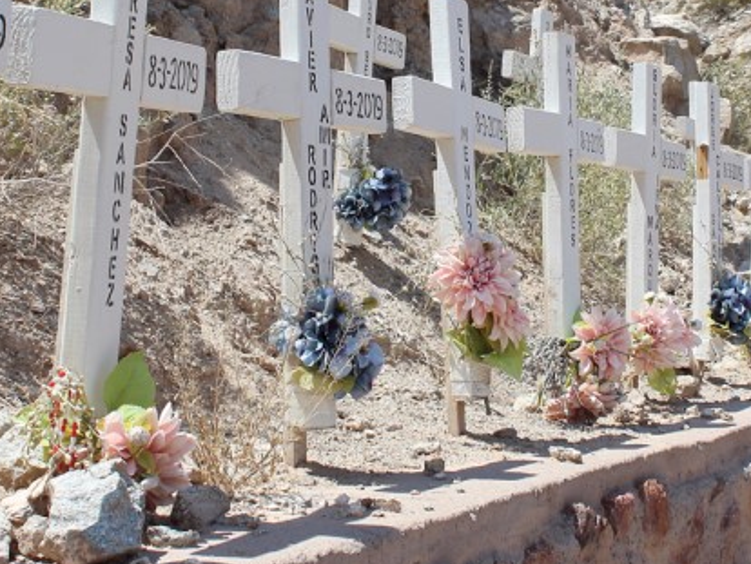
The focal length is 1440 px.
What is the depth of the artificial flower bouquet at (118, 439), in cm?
274.8
